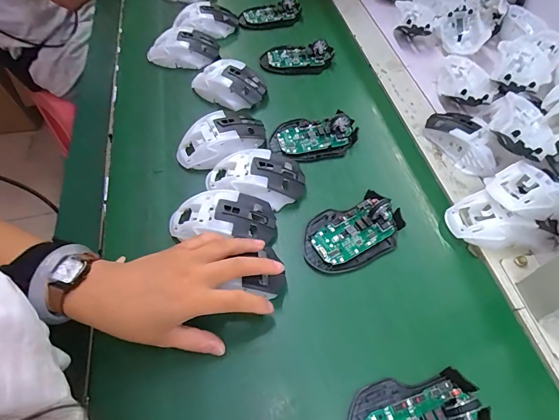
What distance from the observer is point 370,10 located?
24.75 inches

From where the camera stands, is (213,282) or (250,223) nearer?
(213,282)

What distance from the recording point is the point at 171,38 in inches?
20.56

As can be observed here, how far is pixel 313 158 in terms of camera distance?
44.0 centimetres

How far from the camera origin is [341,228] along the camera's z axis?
0.38m

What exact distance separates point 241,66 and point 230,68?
0.02 m

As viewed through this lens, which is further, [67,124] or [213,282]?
[67,124]

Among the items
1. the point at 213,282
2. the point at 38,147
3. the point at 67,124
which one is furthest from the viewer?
the point at 38,147

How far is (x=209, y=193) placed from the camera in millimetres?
374

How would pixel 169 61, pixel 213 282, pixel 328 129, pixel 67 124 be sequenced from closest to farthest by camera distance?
pixel 213 282
pixel 328 129
pixel 169 61
pixel 67 124

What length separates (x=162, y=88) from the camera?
56.0 cm

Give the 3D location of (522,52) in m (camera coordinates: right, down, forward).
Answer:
(0.341, -0.221, 0.488)

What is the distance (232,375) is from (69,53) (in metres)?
0.85

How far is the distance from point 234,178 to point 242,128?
8.1 centimetres

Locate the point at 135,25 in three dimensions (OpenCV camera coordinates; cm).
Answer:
(-33.1, -42.3, 79.8)

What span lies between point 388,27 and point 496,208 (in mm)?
390

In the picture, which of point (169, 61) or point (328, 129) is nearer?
point (328, 129)

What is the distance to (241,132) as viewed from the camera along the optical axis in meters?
0.43

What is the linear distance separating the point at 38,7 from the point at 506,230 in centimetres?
92.8

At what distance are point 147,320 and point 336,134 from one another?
0.31m

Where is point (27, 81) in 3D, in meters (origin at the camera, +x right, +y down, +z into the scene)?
(-0.718, -0.365, 0.989)

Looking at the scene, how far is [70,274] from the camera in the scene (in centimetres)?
27.2

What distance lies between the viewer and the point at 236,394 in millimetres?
310
